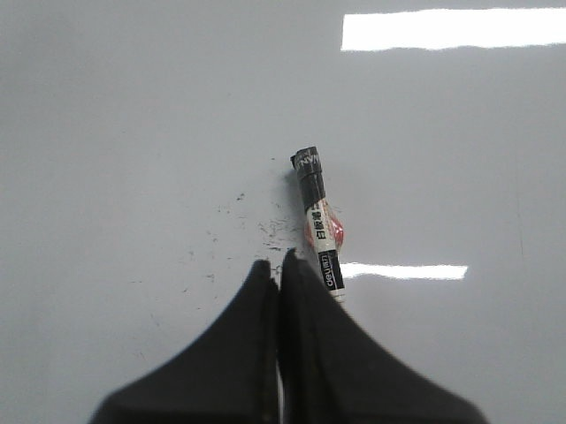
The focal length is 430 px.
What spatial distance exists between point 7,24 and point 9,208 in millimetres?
168

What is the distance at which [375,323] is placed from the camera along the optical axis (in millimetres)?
326

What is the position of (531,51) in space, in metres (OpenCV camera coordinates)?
(0.215, -0.122, 0.378)

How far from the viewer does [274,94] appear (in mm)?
370

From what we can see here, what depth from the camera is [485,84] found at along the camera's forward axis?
0.371m

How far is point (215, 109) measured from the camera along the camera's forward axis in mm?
367

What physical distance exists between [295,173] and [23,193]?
0.718ft

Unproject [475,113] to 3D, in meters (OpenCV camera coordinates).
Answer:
(0.160, -0.066, 0.366)

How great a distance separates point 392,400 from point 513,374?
0.316 m

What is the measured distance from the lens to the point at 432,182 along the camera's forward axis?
352mm

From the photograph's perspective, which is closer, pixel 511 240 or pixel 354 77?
pixel 511 240

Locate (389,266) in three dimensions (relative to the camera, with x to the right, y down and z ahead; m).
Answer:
(0.082, 0.057, 0.336)

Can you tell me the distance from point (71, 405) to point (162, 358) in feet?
0.234

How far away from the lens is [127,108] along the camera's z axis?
0.367 meters

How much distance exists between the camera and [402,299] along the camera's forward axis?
1.083 ft

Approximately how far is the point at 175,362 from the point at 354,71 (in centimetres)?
34.1

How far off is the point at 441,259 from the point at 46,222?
31.1 centimetres

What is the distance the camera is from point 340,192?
1.149 ft

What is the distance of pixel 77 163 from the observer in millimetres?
356

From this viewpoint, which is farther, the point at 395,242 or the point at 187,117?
the point at 187,117
